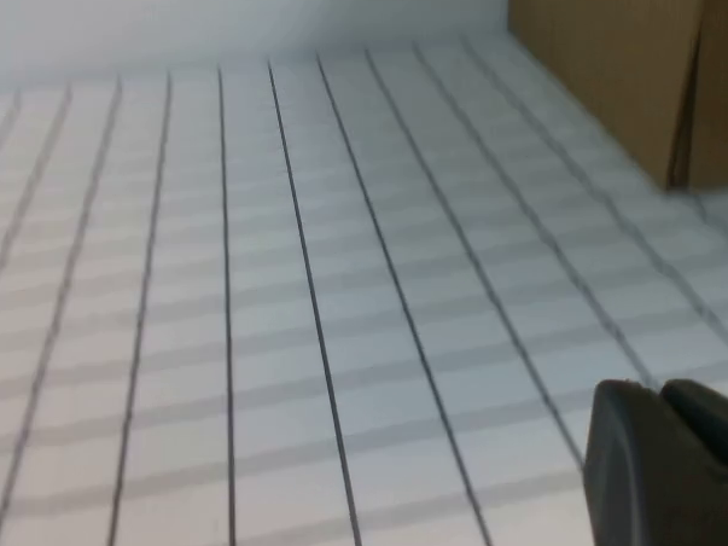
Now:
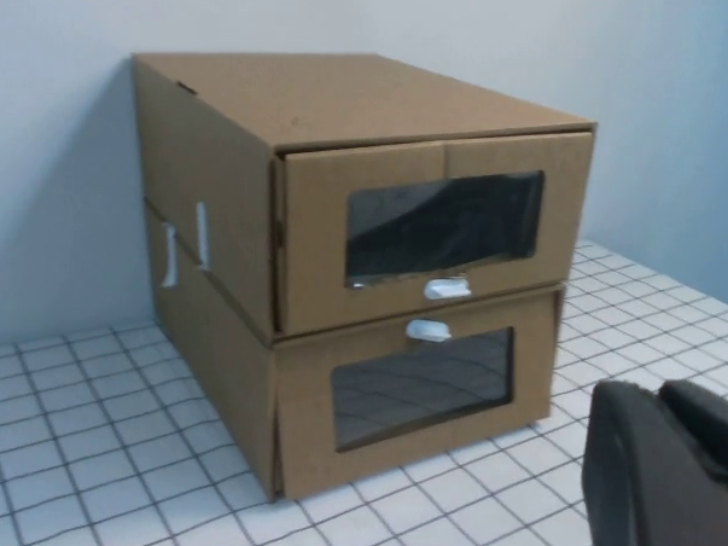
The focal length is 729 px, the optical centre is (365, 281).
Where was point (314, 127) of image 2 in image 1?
out of view
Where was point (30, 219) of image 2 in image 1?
out of view
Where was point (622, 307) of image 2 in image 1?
out of view
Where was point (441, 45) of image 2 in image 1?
out of view
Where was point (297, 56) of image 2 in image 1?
out of view
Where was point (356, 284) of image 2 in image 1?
out of view
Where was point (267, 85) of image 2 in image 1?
out of view
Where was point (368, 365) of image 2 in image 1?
out of view
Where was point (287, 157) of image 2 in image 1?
out of view
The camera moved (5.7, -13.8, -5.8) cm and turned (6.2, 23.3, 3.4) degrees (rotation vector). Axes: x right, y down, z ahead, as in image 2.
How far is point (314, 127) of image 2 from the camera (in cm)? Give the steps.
Same point in image 1: out of view, so can't triangulate
Estimated depth ≈ 47.5 cm
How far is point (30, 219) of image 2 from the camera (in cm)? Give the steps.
Same point in image 1: out of view, so can't triangulate
Estimated depth ≈ 67.7 cm
